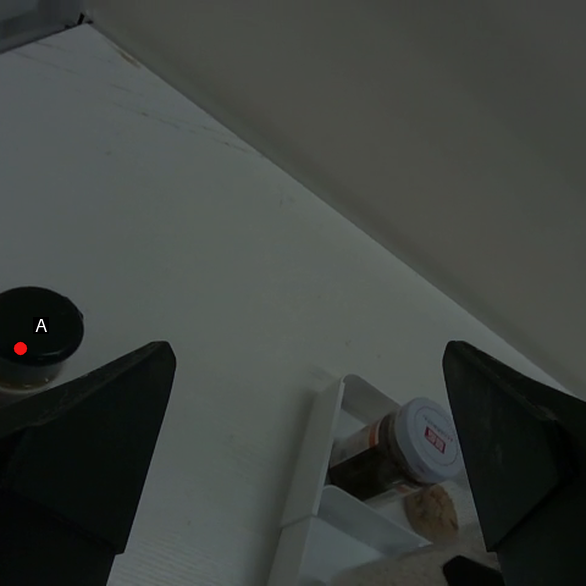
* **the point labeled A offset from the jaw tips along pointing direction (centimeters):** 3
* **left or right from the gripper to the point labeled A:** left
